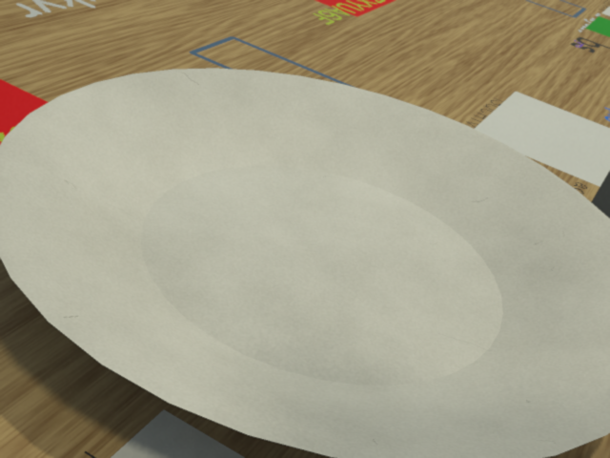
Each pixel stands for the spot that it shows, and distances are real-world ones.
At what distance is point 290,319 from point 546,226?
0.327 ft

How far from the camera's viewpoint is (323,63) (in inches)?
15.54

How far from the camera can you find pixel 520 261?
26.6 centimetres

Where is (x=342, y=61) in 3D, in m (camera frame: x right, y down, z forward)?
(0.017, -0.077, 0.402)

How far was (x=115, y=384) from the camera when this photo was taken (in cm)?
19.6

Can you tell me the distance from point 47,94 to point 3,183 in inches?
3.89

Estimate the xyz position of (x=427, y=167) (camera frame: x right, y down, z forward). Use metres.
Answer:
(0.042, -0.021, 0.301)

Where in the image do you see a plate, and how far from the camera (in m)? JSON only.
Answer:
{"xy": [315, 264], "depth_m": 0.247}

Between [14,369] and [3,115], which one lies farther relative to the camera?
[3,115]

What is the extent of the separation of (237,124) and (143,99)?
33 millimetres

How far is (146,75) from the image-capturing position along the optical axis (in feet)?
0.951

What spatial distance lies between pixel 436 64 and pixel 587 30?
0.557 feet

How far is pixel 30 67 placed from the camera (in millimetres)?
324

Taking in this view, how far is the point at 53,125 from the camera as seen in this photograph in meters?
0.251

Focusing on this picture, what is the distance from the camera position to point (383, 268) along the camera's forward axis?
0.253 metres

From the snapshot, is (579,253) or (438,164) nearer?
(579,253)

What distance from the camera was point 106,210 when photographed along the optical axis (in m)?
0.239

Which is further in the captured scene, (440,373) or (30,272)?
(440,373)
